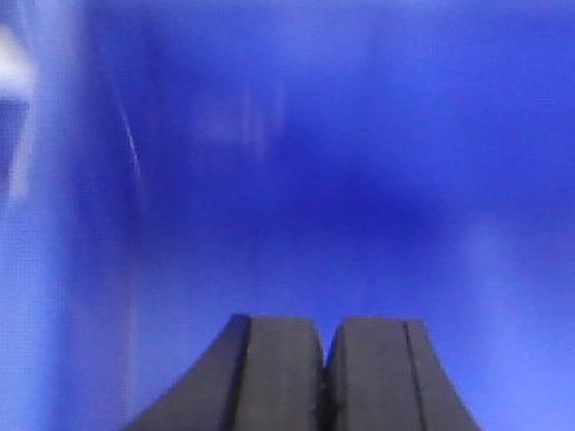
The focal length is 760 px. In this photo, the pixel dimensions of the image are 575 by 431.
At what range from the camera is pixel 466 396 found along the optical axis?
1.292 feet

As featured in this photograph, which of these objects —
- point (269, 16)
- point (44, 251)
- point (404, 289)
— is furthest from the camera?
point (404, 289)

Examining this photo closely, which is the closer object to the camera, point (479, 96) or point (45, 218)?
point (45, 218)

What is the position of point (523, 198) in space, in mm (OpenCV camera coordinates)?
(141, -10, 455)

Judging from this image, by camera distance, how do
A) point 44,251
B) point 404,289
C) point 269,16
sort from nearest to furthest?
point 44,251 < point 269,16 < point 404,289

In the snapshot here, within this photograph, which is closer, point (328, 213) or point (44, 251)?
point (44, 251)

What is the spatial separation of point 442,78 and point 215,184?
5.42 inches

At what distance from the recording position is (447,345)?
1.361 feet

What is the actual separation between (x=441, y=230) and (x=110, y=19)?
0.226 meters

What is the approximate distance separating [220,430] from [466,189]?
37.9 cm

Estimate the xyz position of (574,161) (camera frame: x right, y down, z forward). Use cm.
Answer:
(16.4, -3.1, 43.4)

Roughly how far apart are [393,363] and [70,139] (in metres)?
0.225

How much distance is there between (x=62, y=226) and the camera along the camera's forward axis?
26.7 centimetres

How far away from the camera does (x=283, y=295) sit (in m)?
0.427

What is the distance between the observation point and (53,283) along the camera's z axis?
247 mm

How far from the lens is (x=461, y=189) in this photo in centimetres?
44.3

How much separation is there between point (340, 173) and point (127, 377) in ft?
0.513

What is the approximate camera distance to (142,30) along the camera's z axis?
1.128ft

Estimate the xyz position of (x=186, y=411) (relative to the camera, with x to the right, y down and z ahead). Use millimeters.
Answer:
(-11, 22, 87)

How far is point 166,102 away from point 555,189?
9.27 inches

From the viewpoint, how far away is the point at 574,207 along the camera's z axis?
18.37 inches

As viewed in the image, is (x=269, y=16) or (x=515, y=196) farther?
(x=515, y=196)

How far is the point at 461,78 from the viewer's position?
1.232ft
